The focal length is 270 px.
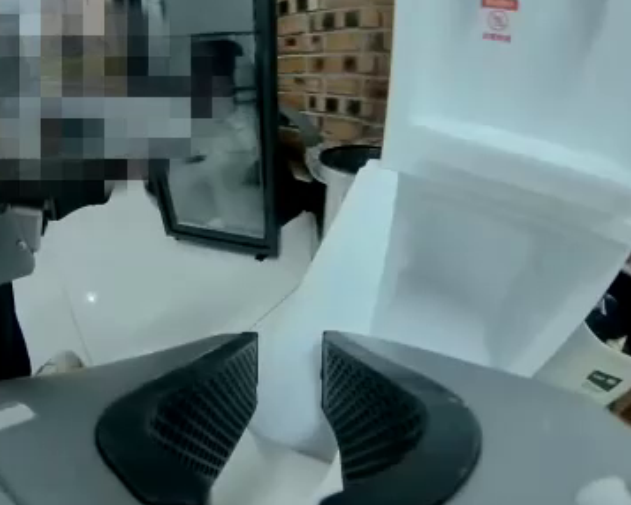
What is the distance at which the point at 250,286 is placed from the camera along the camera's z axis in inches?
27.44

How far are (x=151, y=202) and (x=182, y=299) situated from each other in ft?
1.780

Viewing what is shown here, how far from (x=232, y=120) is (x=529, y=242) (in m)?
0.600

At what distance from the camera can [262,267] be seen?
2.452ft

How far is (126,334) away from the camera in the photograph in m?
0.565

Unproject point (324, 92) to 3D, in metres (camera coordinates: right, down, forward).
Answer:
(0.034, -0.469, 0.699)

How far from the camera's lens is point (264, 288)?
0.697 meters

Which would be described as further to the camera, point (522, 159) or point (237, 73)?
point (237, 73)

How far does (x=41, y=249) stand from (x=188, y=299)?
0.702 meters

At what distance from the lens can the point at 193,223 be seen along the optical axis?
2.488 ft

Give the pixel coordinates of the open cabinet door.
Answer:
(354,253)

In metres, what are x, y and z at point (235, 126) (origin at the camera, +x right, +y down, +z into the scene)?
(-0.185, -0.293, 0.557)

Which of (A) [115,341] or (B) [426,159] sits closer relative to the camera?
(B) [426,159]

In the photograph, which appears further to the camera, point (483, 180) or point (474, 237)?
point (474, 237)

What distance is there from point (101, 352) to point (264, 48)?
774 mm

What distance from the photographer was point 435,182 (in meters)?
0.257

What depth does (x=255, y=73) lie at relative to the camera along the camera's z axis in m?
0.453

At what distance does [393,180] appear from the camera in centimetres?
27.9
